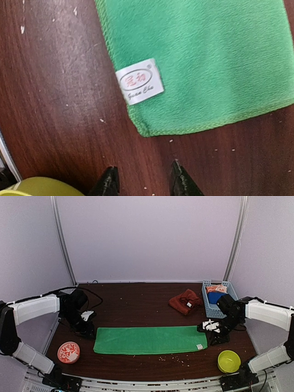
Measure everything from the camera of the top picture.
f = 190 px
How far are the pincers' tips from the white label @ column 139, row 81? Tell me briefly.
That's about 64 mm.

